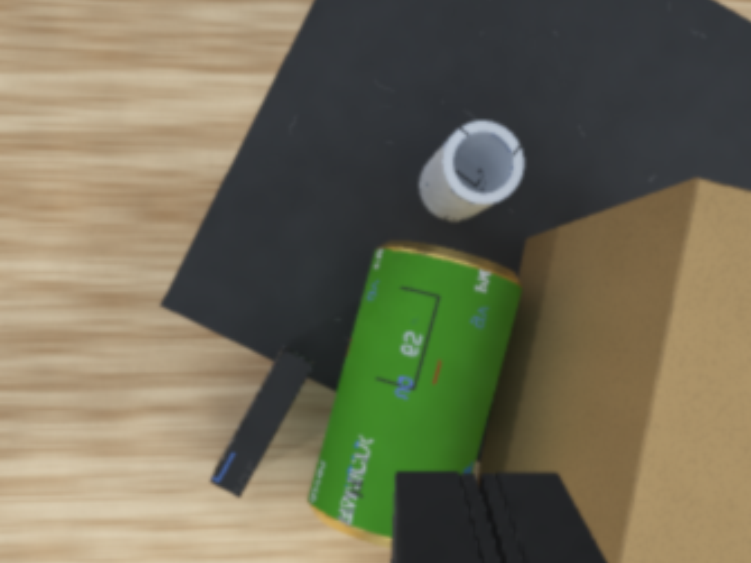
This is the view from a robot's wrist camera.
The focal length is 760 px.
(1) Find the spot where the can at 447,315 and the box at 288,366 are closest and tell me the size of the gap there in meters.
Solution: 0.013
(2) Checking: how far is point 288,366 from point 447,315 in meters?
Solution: 0.070
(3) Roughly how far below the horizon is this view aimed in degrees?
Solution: 81
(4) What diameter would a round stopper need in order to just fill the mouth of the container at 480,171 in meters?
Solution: 0.026
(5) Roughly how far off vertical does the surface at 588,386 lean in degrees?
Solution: 0
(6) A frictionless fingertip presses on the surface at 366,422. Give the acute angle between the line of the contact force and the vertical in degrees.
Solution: 40
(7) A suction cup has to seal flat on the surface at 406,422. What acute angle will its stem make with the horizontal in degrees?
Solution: 79
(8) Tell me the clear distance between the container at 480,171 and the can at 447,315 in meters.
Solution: 0.023
